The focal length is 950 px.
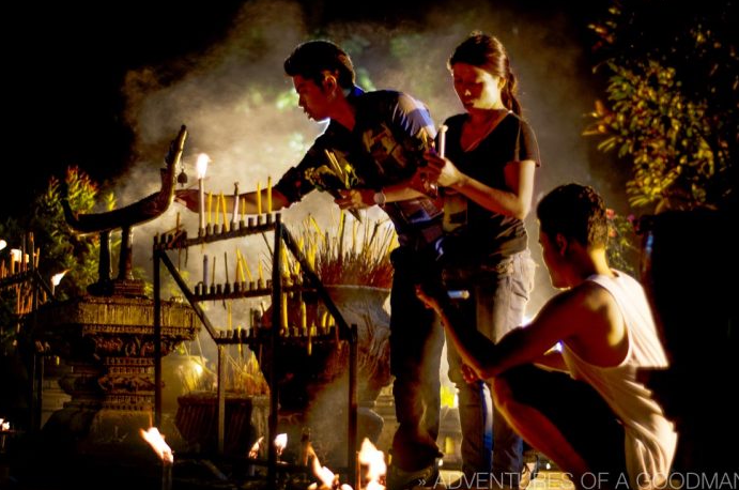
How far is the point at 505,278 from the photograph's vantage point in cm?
461

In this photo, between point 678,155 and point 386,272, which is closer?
point 386,272

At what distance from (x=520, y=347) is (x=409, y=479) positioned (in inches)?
65.3

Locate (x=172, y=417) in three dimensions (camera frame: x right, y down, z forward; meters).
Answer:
(-1.69, 1.48, 8.18)

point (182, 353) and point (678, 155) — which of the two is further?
point (182, 353)

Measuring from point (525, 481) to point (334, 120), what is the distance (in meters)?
2.34

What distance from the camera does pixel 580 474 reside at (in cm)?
355

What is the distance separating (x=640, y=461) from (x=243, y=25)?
13025mm

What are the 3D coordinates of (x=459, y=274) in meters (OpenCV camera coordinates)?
(0.44, 0.15, 4.70)

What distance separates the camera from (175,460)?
5.71 meters

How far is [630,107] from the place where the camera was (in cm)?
969

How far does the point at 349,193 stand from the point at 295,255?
1.45 ft

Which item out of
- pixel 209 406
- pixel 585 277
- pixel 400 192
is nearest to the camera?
pixel 585 277

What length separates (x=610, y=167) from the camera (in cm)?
1437

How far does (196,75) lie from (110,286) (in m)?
9.08

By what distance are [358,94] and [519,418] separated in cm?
255

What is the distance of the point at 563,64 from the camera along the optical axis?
1465cm

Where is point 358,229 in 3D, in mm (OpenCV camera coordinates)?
(-155, -224, 13736)

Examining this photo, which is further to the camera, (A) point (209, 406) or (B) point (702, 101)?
(B) point (702, 101)

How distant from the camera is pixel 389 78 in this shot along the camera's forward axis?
14.8 m

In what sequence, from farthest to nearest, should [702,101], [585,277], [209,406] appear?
[702,101]
[209,406]
[585,277]

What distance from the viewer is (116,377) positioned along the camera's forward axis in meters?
6.85

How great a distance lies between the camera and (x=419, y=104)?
18.0 feet
